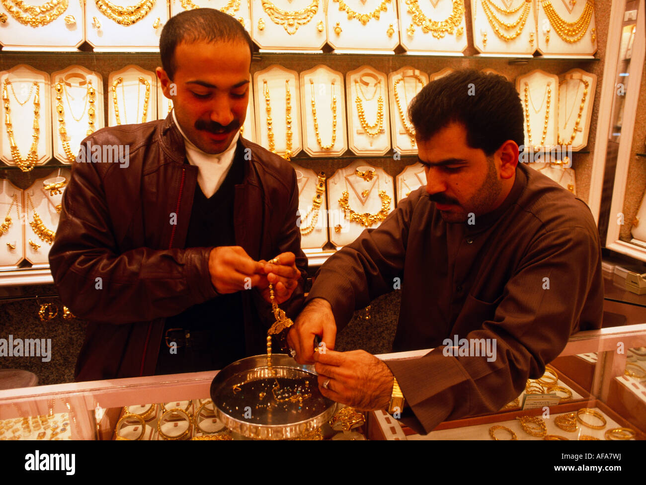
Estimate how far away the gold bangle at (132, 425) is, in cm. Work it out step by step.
Edge pixels: (115, 429), (145, 428)
Actual span ≈ 7.8 cm
Span in the image = sqrt((145 - 115)^2 + (429 - 428)^2) = 30 px
Focal length ≈ 450 px
Distance = focal length * actual span / span in the image = 450 * 7.8 / 30 = 117.0 cm
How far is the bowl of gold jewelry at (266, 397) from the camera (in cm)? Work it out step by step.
Edge pixels: (213, 404), (338, 404)
Actual span ≈ 31.0 cm
Span in the image = 338 - 213 = 125 px
Distance = focal length * actual span / span in the image = 450 * 31.0 / 125 = 111.6 cm
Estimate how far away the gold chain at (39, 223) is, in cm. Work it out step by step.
Edge pixels: (28, 201), (54, 237)
Actual span ≈ 23.3 cm
Span in the image = sqrt((54 - 28)^2 + (237 - 201)^2) = 44 px
Distance = focal length * actual span / span in the image = 450 * 23.3 / 44 = 238.3 cm
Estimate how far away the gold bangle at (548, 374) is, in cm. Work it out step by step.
Edge pixels: (554, 369), (542, 385)
Actual span ≈ 6.0 cm
Span in the image = sqrt((554 - 542)^2 + (385 - 369)^2) = 20 px
Distance = focal length * actual span / span in the image = 450 * 6.0 / 20 = 135.0 cm
